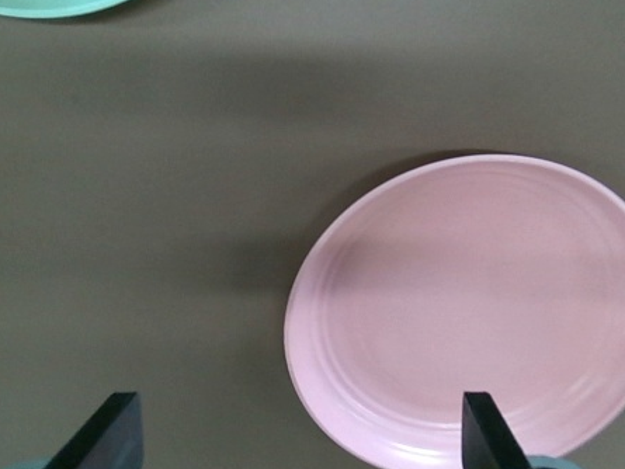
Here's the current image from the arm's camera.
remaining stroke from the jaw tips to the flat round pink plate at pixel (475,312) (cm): 14
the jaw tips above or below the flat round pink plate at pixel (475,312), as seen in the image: below
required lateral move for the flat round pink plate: right
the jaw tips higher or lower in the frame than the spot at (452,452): higher
